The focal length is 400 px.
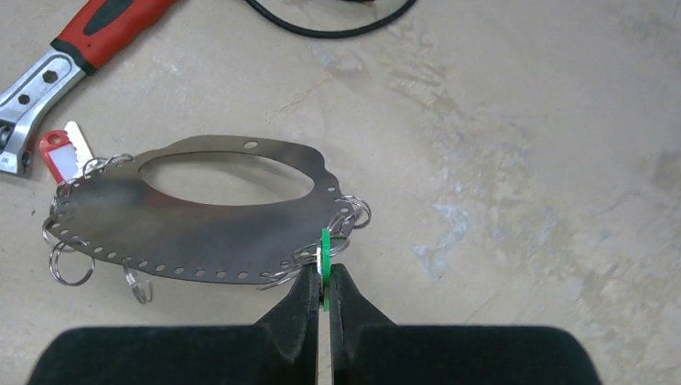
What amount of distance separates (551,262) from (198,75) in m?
0.303

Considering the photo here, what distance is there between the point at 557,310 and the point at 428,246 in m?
0.118

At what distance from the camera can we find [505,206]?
0.316 metres

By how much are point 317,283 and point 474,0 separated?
12.40 inches

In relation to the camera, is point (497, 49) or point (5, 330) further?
point (497, 49)

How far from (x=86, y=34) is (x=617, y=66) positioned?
16.88 inches

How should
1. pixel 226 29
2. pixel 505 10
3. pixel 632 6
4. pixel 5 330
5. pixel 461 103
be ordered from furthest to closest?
pixel 632 6
pixel 505 10
pixel 461 103
pixel 226 29
pixel 5 330

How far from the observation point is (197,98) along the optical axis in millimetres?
274

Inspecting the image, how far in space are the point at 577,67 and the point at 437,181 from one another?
0.175m

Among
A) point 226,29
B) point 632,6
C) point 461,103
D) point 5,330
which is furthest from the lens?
point 632,6

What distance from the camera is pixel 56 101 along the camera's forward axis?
247 mm

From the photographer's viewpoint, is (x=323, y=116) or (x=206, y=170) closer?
(x=206, y=170)

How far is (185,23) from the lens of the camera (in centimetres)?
28.0

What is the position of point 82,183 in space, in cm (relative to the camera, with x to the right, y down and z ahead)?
(-15.3, -0.5, 23.1)

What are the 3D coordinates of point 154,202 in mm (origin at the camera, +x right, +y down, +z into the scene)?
(-106, 6, 222)

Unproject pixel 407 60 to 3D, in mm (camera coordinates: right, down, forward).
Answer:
(53, -104, 316)

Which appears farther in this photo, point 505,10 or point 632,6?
point 632,6

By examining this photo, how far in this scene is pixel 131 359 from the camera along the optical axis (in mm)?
32

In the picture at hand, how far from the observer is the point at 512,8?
347 mm

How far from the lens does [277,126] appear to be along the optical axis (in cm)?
28.4

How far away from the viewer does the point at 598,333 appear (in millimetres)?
317

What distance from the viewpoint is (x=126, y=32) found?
258 mm

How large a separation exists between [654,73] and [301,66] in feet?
1.080
